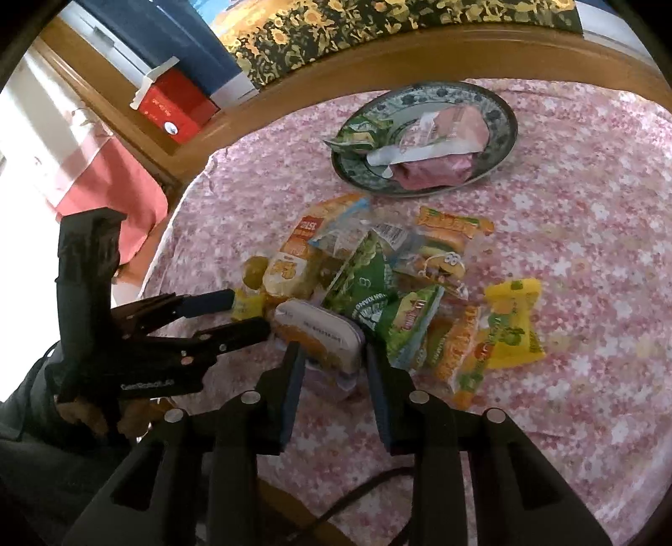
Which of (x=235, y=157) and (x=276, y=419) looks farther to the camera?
(x=235, y=157)

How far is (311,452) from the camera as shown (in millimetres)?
115

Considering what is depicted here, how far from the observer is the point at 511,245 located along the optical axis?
0.126 meters

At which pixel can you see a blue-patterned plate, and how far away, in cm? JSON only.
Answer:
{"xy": [502, 126], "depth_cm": 15.4}

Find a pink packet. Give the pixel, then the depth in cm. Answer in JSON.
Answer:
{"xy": [437, 170], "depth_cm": 14.4}

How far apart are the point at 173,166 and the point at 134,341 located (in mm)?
682

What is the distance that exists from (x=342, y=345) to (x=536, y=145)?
8.33 inches

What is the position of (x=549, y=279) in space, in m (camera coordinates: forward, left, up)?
(0.106, -0.117, 0.001)

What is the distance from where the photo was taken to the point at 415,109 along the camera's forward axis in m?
0.221

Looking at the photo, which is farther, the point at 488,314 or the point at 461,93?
the point at 461,93

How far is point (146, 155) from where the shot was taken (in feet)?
1.800

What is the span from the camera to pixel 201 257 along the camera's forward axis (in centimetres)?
29.3

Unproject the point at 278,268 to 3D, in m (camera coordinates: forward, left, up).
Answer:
(0.182, 0.042, 0.010)

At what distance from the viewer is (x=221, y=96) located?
1.539 feet

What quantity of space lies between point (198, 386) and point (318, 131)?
0.986ft

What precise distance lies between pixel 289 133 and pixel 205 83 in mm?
400

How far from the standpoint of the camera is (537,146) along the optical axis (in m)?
0.138

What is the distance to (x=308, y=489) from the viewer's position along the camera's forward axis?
0.105 m

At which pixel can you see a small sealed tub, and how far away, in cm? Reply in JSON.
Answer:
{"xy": [324, 340], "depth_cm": 12.0}
